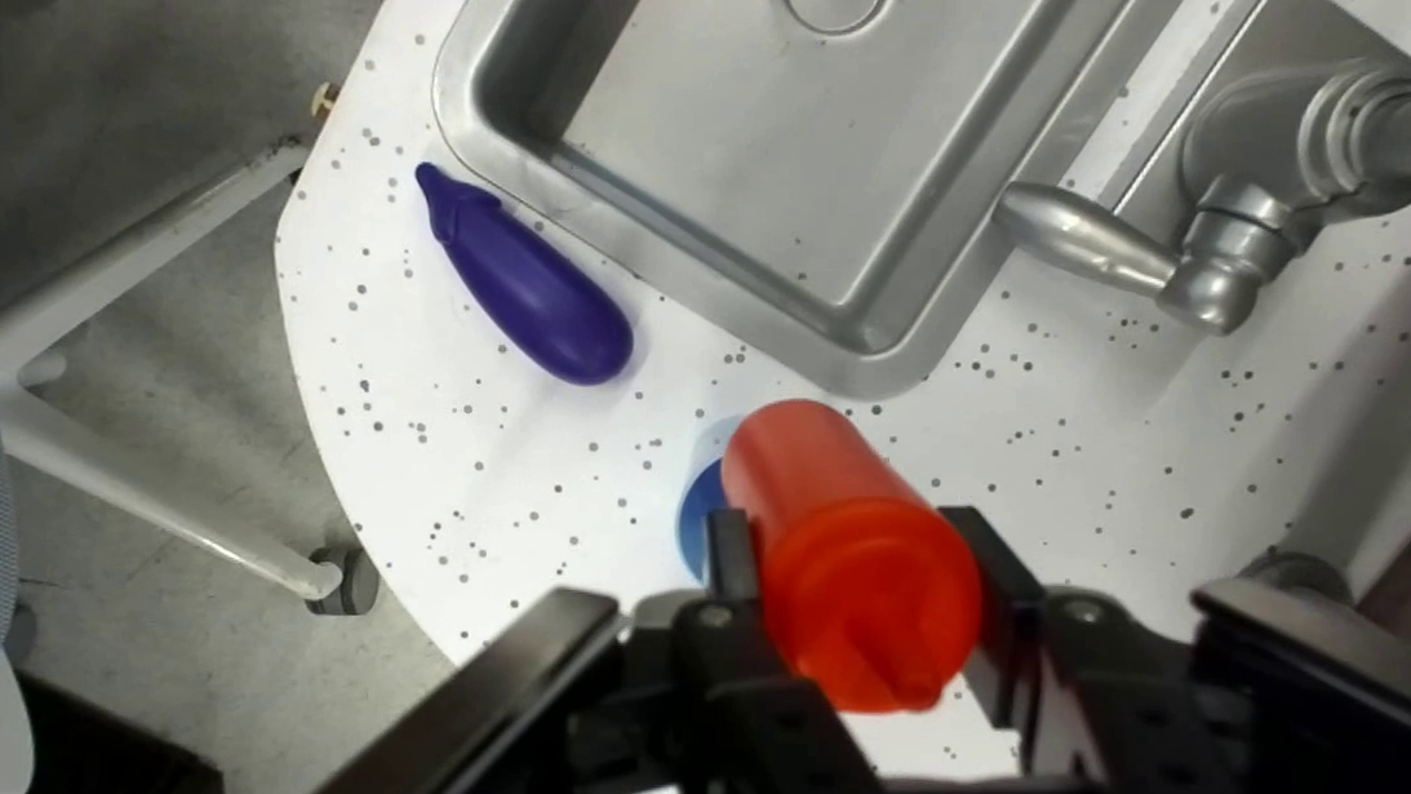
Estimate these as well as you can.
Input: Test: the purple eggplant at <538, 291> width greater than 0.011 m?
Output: Yes.
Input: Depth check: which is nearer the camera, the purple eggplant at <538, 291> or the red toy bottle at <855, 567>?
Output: The red toy bottle.
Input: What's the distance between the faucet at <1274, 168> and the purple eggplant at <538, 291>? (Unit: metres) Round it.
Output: Approx. 0.20 m.
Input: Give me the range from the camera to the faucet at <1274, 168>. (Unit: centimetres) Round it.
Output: Approx. 24 cm.
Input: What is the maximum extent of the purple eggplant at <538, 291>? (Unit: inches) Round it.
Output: Approx. 3 in.
